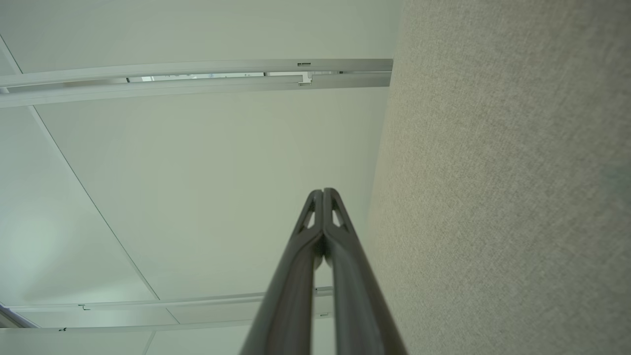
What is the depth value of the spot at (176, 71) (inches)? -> It's roughly 19.0 inches from the lens.
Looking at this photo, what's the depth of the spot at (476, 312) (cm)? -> It's roughly 17.5 centimeters from the lens.
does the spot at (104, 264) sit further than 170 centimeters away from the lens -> No
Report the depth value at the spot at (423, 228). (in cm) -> Close to 25.4 centimeters.
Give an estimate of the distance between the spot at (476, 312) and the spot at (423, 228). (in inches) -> My estimate is 3.6 inches.
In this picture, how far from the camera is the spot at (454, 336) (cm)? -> Its depth is about 20.5 centimeters.
